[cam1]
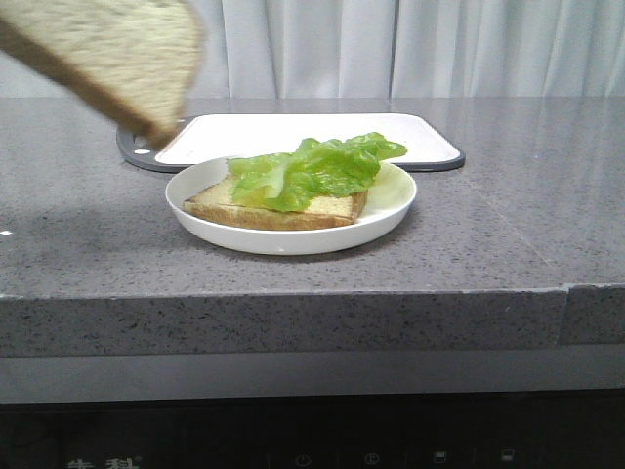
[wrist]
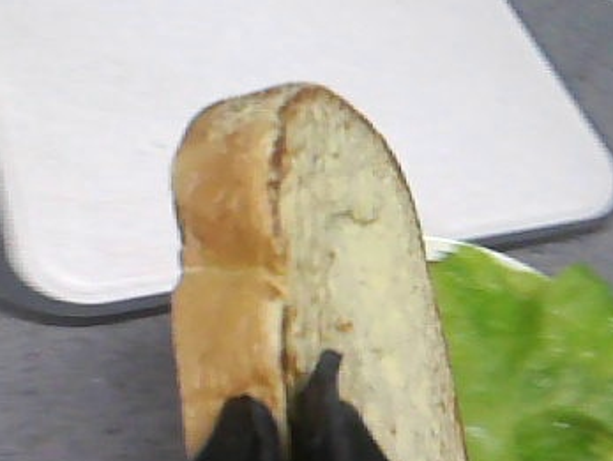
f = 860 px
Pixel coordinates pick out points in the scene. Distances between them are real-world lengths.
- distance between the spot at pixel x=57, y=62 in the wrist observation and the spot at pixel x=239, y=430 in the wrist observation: 12 inches
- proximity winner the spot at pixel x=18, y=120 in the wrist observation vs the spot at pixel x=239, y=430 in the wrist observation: the spot at pixel x=239, y=430 in the wrist observation
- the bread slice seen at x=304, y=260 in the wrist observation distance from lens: 5 inches
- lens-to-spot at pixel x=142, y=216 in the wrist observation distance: 14 inches
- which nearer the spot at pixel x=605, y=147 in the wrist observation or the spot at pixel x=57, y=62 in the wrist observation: the spot at pixel x=57, y=62 in the wrist observation
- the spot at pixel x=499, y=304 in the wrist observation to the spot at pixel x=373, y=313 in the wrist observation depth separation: 7 inches
